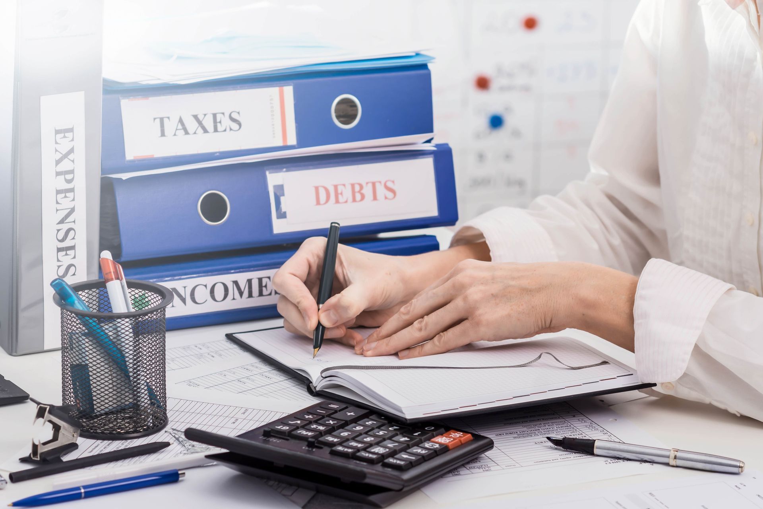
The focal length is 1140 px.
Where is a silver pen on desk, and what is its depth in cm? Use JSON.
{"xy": [651, 455], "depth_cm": 73.8}
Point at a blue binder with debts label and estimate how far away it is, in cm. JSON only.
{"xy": [277, 202], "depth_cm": 102.7}
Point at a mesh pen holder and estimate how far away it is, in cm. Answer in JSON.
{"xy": [116, 362], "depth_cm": 75.2}
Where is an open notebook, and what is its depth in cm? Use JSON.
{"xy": [448, 373], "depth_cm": 81.5}
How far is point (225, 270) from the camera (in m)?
0.998
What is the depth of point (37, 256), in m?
0.905
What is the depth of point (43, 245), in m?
0.906
